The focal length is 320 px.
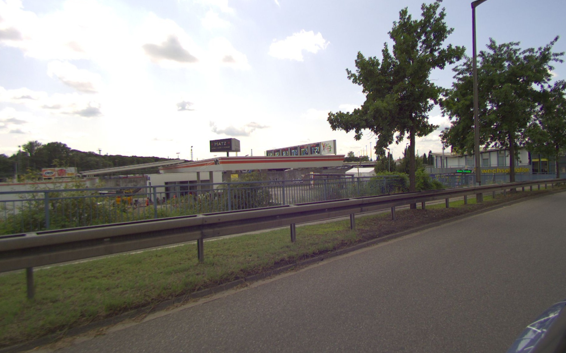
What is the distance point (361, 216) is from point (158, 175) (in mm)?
45423

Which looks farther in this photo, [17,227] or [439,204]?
[439,204]

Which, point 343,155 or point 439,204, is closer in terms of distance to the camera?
point 439,204

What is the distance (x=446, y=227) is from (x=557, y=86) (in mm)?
15429

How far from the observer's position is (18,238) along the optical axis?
6.25 metres

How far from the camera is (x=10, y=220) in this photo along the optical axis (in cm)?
651

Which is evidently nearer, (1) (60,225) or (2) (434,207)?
(1) (60,225)

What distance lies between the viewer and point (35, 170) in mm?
7570

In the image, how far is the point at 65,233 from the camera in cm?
664

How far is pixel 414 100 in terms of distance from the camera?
9.67 m

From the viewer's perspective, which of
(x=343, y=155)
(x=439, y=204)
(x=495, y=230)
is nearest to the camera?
(x=495, y=230)

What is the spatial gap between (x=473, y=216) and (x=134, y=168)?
34345mm

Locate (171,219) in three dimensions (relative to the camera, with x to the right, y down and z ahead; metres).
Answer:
(-2.92, 1.09, 8.29)

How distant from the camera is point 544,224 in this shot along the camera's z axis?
871 cm

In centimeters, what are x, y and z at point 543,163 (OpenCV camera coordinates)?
(4808, -241, 5848)

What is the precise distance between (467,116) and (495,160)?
41.4 meters

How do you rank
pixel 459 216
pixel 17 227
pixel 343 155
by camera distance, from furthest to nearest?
pixel 343 155
pixel 459 216
pixel 17 227

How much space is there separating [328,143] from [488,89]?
1062 cm

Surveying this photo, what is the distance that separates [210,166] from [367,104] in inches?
554

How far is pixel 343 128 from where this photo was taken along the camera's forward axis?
9680 millimetres

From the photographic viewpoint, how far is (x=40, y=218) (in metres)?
6.52

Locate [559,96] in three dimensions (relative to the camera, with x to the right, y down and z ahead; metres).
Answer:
(15.98, -4.48, 18.24)

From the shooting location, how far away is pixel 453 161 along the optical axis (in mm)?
56489
